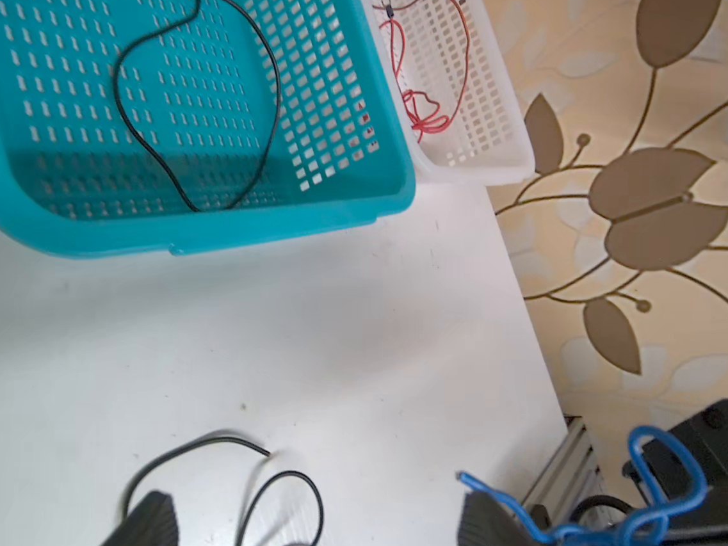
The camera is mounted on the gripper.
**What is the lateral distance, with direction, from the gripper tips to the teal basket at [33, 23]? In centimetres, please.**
Left 17.6 cm.

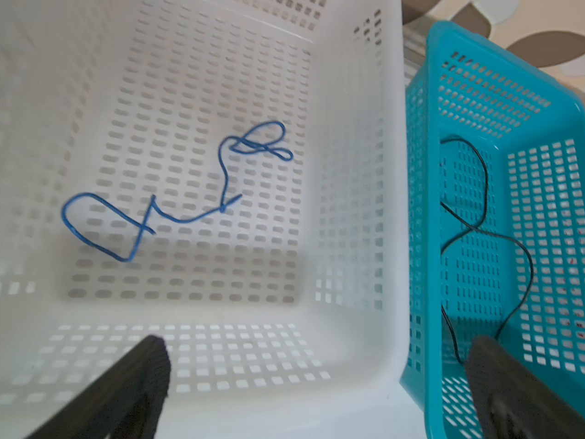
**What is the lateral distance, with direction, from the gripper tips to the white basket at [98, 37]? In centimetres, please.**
Left 17.1 cm.

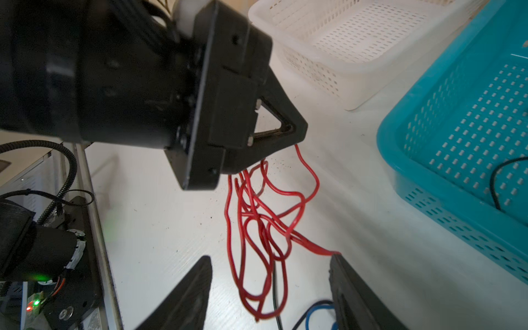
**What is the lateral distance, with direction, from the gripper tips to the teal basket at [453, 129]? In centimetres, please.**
Right 23.9 cm.

